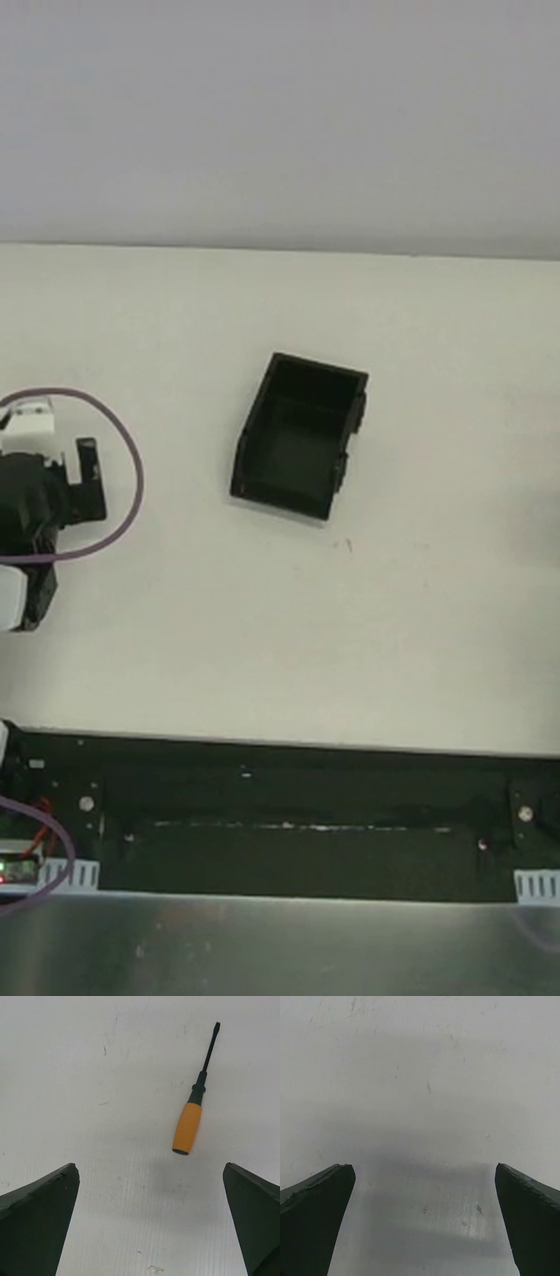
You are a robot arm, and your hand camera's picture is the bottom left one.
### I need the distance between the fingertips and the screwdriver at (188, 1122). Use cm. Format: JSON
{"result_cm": 12.5}

